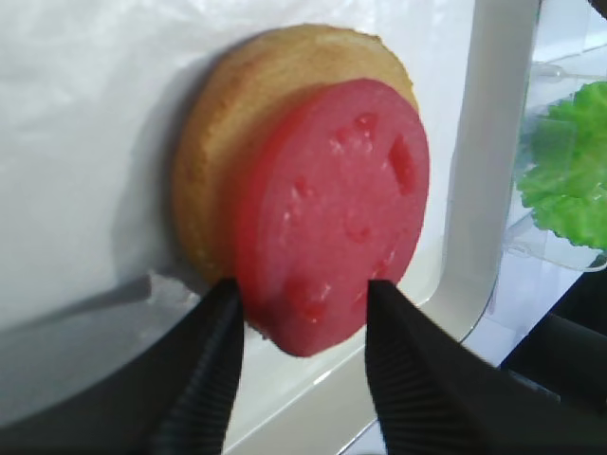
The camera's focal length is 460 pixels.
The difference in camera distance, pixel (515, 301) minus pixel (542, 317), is -8.4 cm.
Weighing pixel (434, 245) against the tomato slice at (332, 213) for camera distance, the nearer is the tomato slice at (332, 213).
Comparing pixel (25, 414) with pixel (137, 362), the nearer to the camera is pixel (137, 362).
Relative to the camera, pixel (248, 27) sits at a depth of 12.7 cm.
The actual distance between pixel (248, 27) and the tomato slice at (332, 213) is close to 5.6 cm.
